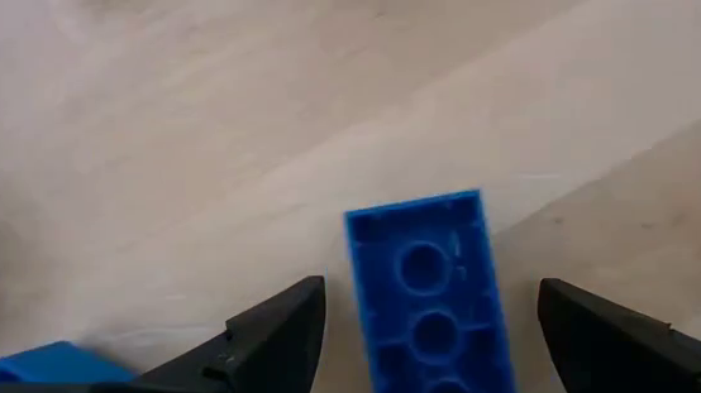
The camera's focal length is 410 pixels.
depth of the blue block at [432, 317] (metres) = 0.10
